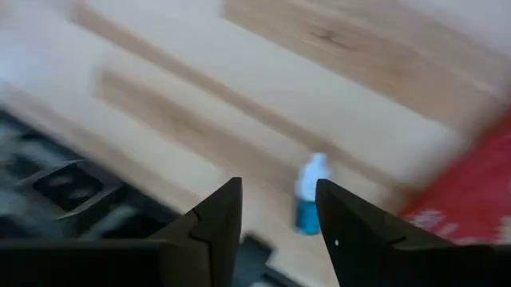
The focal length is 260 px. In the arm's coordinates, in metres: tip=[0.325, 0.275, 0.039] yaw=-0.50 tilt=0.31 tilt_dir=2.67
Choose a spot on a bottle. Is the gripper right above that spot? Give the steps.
Bottle: at (314, 171)
Where the gripper would land: (300, 147)
Offset right in the picture ≈ 0.010 m
Offset up in the picture ≈ -0.013 m
Picture right, in the arm's axes = (cos(yaw), sin(yaw)) = (cos(-0.50), sin(-0.50)) = (0.878, -0.479)
Picture up, in the arm's axes = (-sin(yaw), cos(yaw)) = (0.479, 0.878)
Move = offset right × picture right + offset up × picture up = 0.010 × (0.878, -0.479) + (-0.013) × (0.479, 0.878) = (0.003, -0.016) m
Target = tip + move = (0.325, 0.275) + (0.003, -0.016) = (0.328, 0.259) m
Distance to move = √(0.003² + (-0.016)²) = 0.016 m
Lined up (within 0.02 m)? 0.016 < 0.02, so yes
